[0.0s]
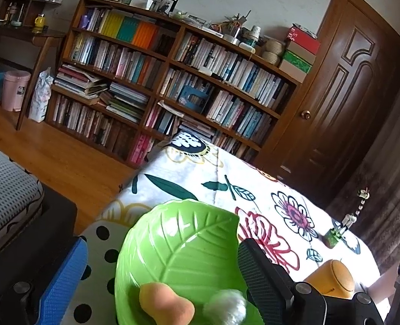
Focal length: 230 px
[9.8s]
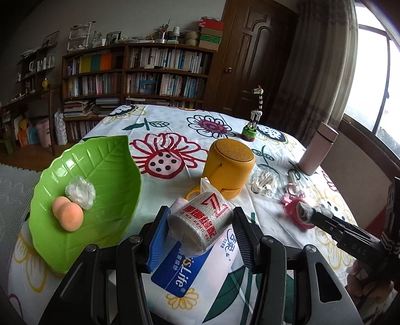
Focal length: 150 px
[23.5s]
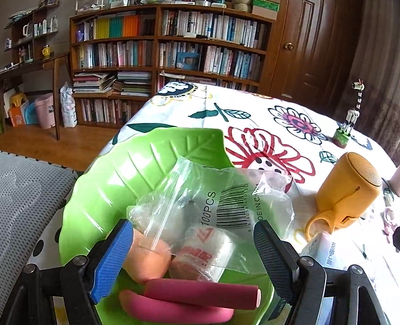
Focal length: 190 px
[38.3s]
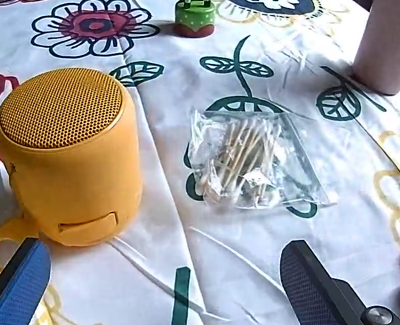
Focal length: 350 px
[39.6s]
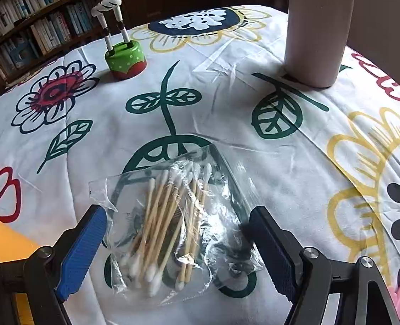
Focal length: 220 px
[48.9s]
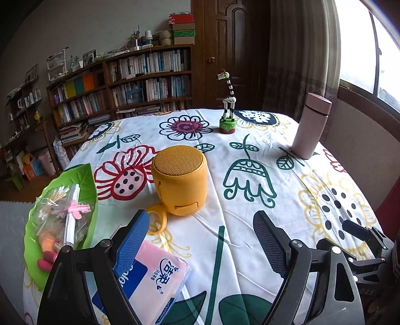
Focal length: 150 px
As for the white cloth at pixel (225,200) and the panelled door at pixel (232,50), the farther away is the panelled door.
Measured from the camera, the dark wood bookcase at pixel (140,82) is one hundred seventeen centimetres away.
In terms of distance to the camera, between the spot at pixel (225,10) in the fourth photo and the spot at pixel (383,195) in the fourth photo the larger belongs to the spot at pixel (225,10) in the fourth photo.
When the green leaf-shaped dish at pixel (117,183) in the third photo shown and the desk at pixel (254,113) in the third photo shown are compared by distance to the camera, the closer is the green leaf-shaped dish.
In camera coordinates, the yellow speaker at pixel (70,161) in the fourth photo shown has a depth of fourteen centimetres.
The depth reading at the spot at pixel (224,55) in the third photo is one hundred twenty-four centimetres.
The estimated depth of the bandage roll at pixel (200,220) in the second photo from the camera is ten centimetres.
